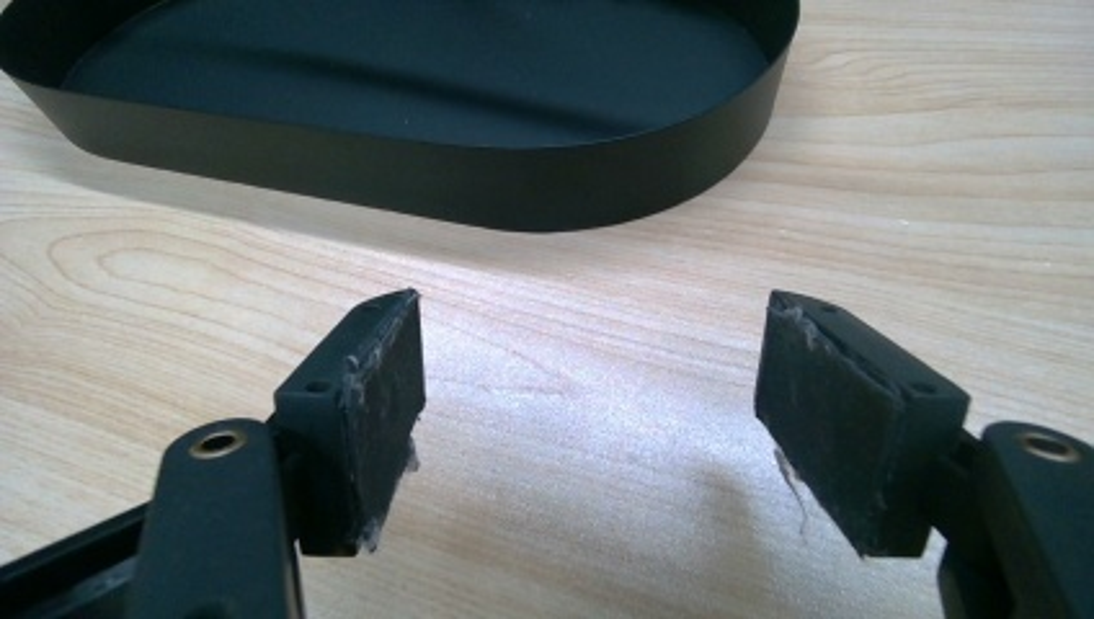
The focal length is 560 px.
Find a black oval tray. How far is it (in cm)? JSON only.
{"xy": [514, 114], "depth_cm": 19.3}
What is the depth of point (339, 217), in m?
0.173
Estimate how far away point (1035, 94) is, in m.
0.180
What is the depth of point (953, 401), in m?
0.064
